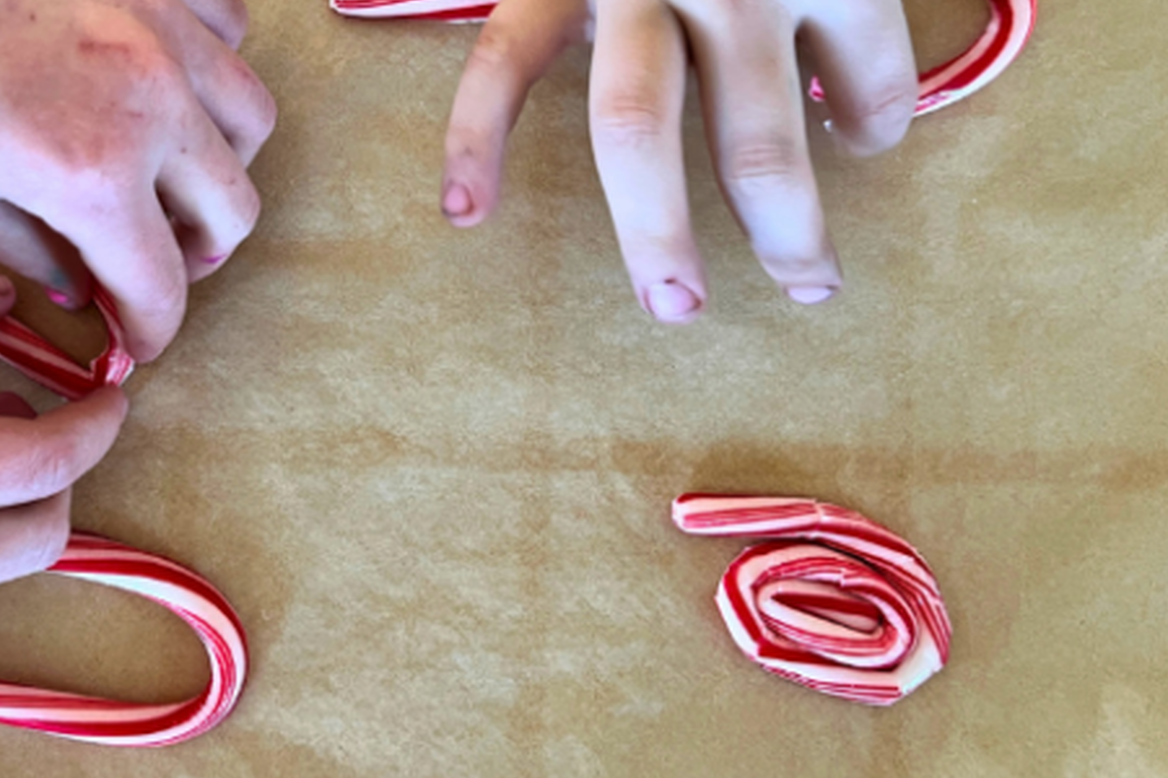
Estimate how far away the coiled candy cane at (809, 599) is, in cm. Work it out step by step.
Opposite edges: (672, 521), (950, 622)
Real size ≈ 6.2 cm
Size in the image = sqrt((950 - 672)^2 + (622 - 521)^2) = 296 px
Focal length ≈ 1770 px
Depth = focal length * real size / size in the image = 1770 * 6.2 / 296 = 37.1 cm
